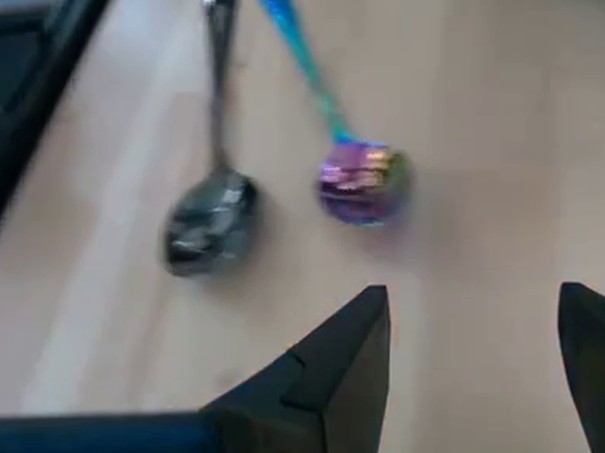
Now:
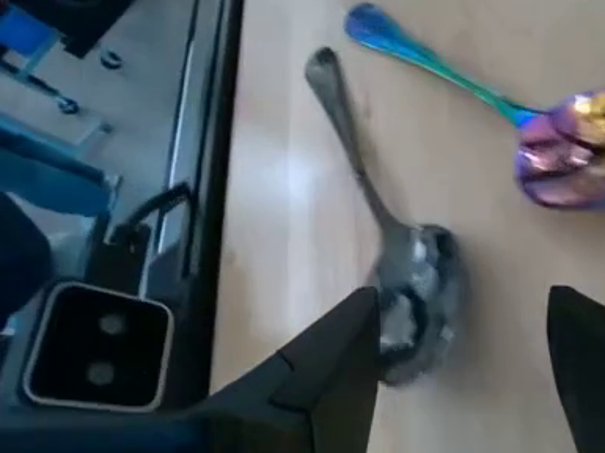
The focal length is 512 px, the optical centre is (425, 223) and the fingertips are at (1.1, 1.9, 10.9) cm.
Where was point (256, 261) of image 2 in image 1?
[91, 135]
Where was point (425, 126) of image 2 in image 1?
[279, 102]
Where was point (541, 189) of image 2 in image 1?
[325, 196]
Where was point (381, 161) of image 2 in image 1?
[236, 107]
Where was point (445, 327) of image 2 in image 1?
[224, 252]
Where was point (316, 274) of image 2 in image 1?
[145, 172]
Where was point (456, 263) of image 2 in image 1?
[252, 217]
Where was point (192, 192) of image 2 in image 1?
[47, 33]
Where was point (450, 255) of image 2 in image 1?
[250, 211]
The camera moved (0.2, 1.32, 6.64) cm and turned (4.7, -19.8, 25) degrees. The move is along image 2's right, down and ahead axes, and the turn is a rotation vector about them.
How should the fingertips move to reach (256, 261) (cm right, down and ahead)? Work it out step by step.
Same point in image 1: (91, 135)
Lens distortion: too large to triangulate
Depth ≈ 21.3 cm
Right of the camera = (x - centre x) · depth / focal length = (256 - 425) · 21.3 / 512 = -7.0 cm
Down from the camera = (y - centre y) · depth / focal length = (261 - 223) · 21.3 / 512 = 1.6 cm
Offset = (right, down, depth) - fingertips = (-7.0, 1.6, 21.3) - (1.1, 1.9, 10.9) = (-8.1, -0.3, 10.4) cm
Would closing now pinch that exact spot? no
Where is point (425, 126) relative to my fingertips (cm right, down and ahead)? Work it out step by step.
Same point in image 1: (279, 102)
Lens distortion: small
Without the rotation = (279, 102) rotated by (-4.7, 19.8, -25) degrees = (429, 181)
Shift in y = 181 - 126 = 55 px
Pixels from centre = 181 - 223 = -42 px
Depth = (focal length · move down - pixels from centre · move ahead) / shift = (512 · 1.32 - (-42) · 6.64) / 55 = (675.84 - (-278.88)) / 55 = 954.72 / 55 = 17.4 cm
Right of the camera = (x - centre x) · depth / focal length = (425 - 425) · 17.4 / 512 = 0.0 cm
Down from the camera = (y - centre y) · depth / focal length = (126 - 223) · 17.4 / 512 = -3.3 cm
Offset = (right, down, depth) - fingertips = (0.0, -3.3, 17.4) - (1.1, 1.9, 10.9) = (-1.1, -5.2, 6.5) cm
Would closing now pinch that exact spot? no
